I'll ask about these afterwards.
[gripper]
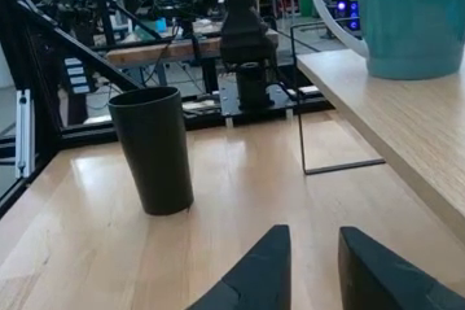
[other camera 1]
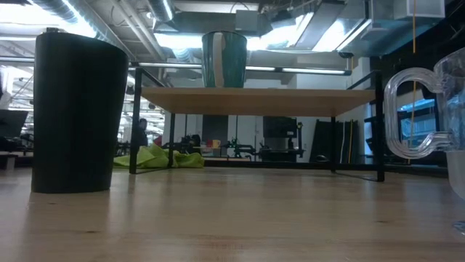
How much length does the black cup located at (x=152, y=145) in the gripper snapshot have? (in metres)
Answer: approximately 0.146 metres
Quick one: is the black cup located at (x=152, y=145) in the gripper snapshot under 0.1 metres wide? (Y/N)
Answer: Y
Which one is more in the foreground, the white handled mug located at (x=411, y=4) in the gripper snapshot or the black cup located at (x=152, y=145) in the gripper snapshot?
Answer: the white handled mug
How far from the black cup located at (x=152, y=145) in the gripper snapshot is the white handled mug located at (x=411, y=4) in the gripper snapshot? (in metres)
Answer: approximately 0.288 metres
